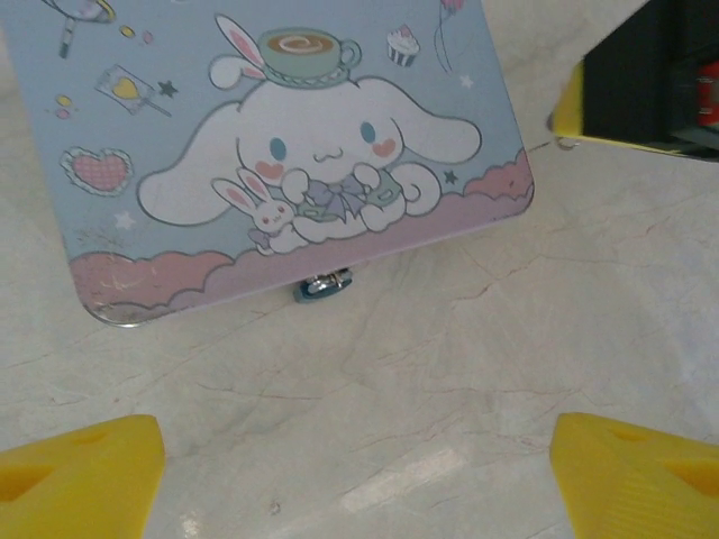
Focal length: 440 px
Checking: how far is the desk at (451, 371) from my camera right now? approximately 25 centimetres
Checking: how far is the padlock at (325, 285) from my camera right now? approximately 21 centimetres
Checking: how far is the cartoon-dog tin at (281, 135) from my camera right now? approximately 15 centimetres
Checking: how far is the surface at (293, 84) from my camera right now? approximately 16 centimetres
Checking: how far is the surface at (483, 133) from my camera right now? approximately 18 centimetres
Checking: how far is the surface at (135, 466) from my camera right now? approximately 8 centimetres
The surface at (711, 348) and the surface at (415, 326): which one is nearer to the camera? the surface at (415, 326)
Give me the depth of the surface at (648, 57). approximately 17 centimetres
